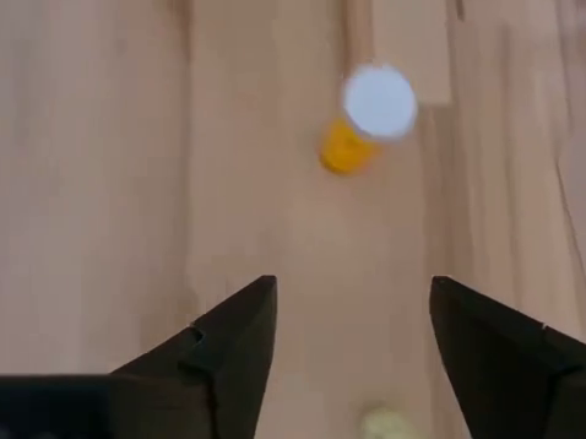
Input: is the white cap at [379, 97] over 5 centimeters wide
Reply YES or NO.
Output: NO
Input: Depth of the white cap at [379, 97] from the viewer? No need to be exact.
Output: That's 14 centimeters.
